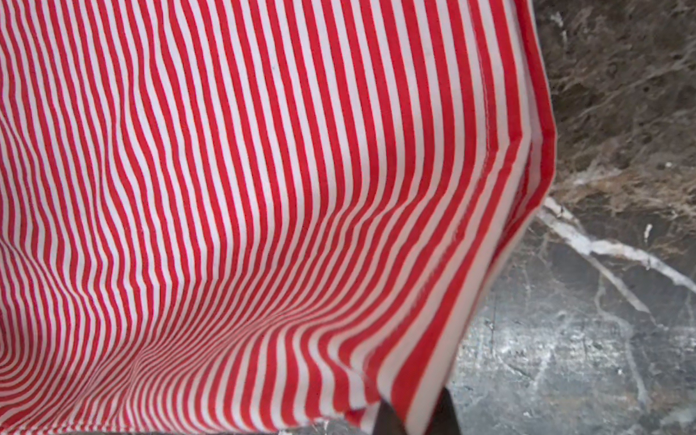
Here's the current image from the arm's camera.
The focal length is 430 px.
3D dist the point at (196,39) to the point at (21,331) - 21 cm
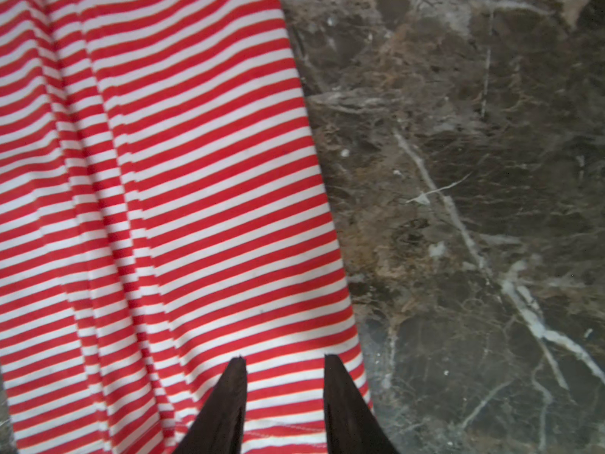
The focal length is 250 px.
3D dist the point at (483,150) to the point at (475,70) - 4 cm
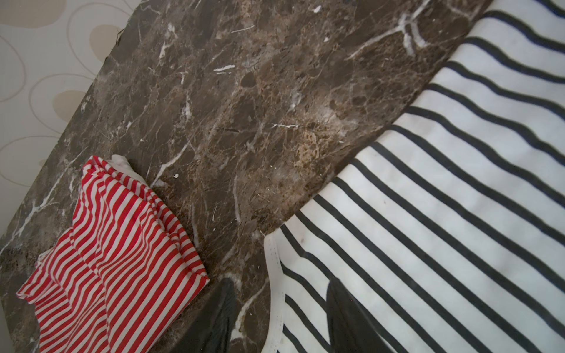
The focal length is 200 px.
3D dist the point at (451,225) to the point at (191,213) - 22 cm
